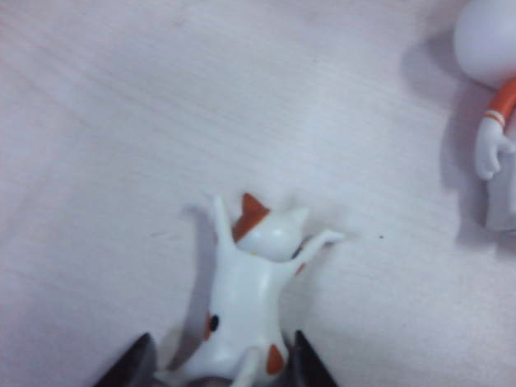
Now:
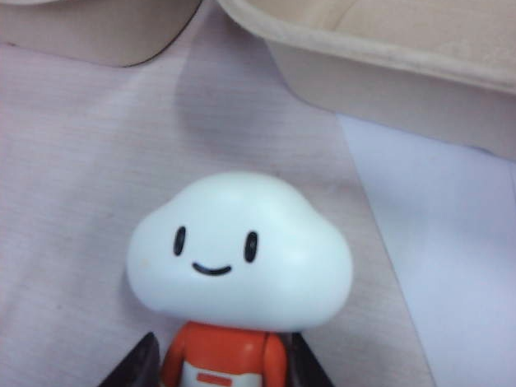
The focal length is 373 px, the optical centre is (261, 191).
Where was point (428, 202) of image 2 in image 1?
out of view
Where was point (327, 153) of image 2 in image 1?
out of view
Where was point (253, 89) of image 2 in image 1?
out of view
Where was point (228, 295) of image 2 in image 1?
out of view
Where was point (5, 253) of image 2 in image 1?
[251, 13]
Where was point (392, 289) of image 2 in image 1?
out of view
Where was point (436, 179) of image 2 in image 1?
out of view
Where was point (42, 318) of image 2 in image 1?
[297, 65]
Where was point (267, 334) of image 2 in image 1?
out of view
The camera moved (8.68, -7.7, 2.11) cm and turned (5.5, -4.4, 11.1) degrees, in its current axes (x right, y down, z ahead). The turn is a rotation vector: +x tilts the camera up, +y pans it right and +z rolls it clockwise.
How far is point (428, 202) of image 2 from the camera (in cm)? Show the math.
Same point in image 1: out of view, so can't triangulate
Depth by eye ≈ 11.8 cm
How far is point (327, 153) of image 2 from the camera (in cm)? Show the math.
Same point in image 1: out of view, so can't triangulate
Depth by eye ≈ 13.1 cm
